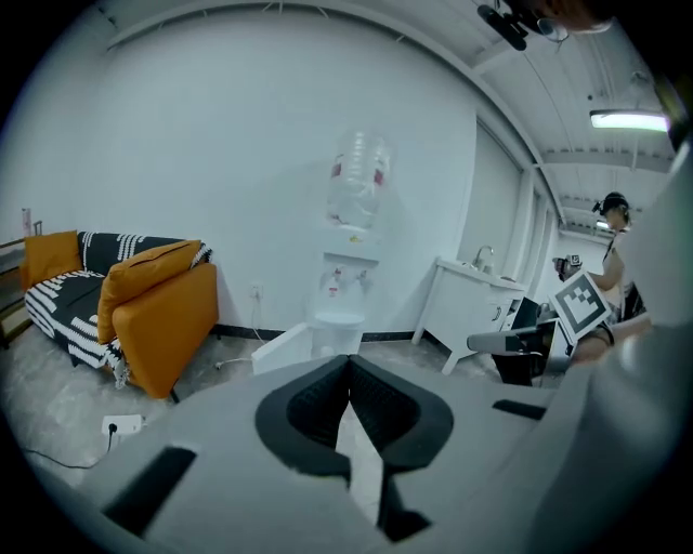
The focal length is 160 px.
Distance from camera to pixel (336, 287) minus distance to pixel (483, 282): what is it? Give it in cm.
-17 cm.
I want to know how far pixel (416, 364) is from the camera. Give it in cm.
114 cm.
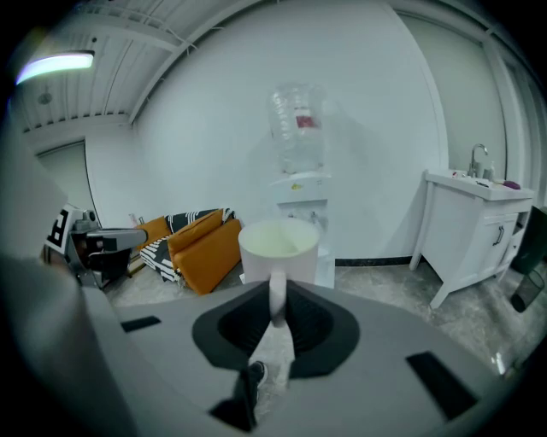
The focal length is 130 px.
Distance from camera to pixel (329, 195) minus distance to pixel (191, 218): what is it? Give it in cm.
-94 cm.
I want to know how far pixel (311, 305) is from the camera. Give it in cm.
7 cm.
